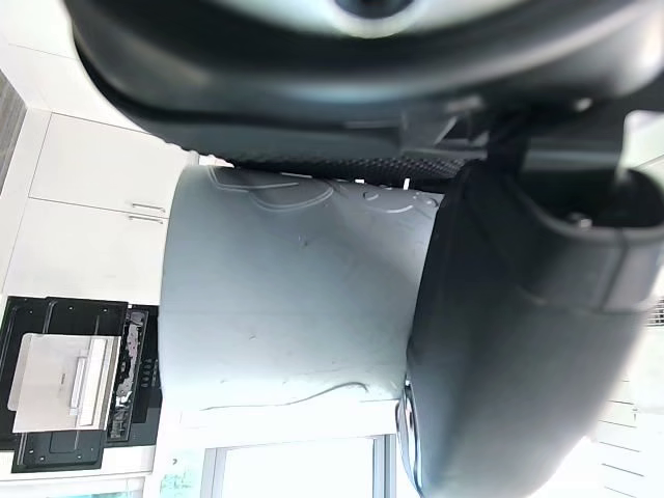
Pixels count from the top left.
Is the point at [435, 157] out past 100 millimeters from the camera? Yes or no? no
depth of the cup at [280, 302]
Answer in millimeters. 69
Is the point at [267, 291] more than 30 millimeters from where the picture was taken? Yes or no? yes
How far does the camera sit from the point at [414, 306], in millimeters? 73
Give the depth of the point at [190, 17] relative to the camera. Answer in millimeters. 39
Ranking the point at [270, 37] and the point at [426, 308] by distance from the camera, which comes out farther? point at [426, 308]
